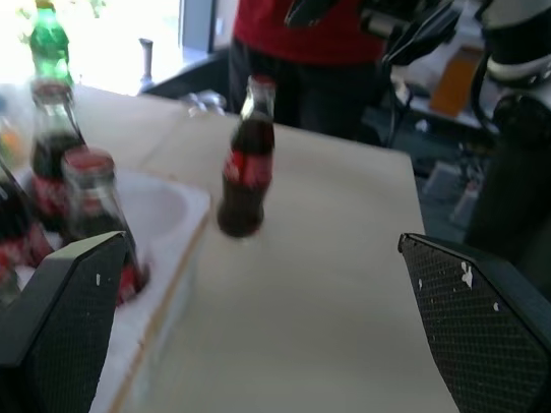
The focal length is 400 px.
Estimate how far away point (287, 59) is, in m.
0.901
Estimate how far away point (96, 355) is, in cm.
8.1
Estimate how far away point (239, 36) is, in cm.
94.6
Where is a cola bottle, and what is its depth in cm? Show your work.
Pixel: (95, 208)
Edges: (66, 235), (125, 218)
Apparent span = √((125 - 66)² + (235 - 218)²) = 61 px
True span ≈ 3.7 cm
Depth = focal length × true span / apparent span = 400 × 3.7 / 61 = 24.3 cm
